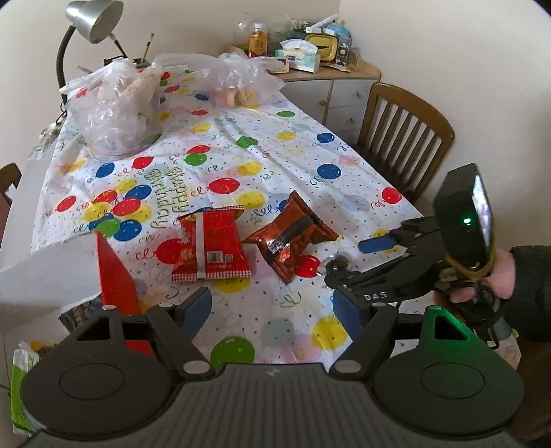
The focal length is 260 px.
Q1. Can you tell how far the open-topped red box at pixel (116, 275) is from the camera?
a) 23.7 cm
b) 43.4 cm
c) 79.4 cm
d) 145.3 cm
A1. a) 23.7 cm

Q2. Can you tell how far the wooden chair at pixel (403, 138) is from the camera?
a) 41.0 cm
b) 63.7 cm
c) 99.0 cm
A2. c) 99.0 cm

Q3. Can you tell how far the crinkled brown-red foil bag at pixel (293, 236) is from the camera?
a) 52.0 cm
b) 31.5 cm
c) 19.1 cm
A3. b) 31.5 cm

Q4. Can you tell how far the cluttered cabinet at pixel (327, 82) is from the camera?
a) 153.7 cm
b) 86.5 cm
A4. b) 86.5 cm

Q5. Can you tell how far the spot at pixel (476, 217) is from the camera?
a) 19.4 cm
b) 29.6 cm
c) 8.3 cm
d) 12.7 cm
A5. d) 12.7 cm

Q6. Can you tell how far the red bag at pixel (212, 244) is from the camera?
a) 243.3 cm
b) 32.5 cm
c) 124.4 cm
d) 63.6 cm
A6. b) 32.5 cm

